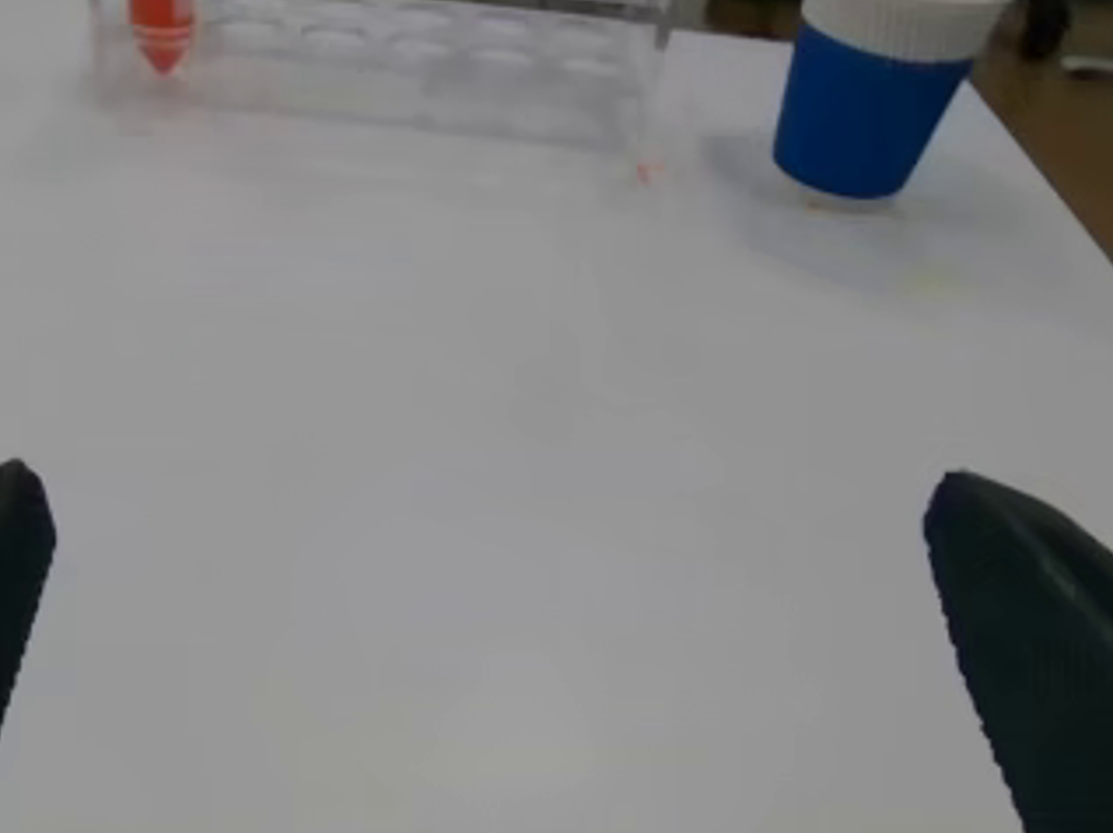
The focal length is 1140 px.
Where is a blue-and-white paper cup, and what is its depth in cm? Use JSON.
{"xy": [908, 1], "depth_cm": 41.4}
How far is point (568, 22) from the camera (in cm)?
48.9
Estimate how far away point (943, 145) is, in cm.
54.3
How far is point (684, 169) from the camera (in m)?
0.498
